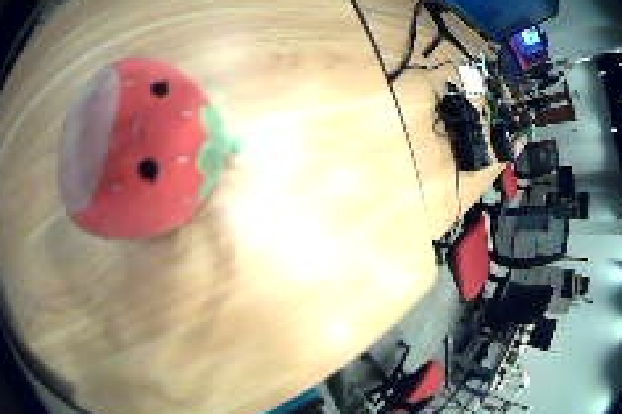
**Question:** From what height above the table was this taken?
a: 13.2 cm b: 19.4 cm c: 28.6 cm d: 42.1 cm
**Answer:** b

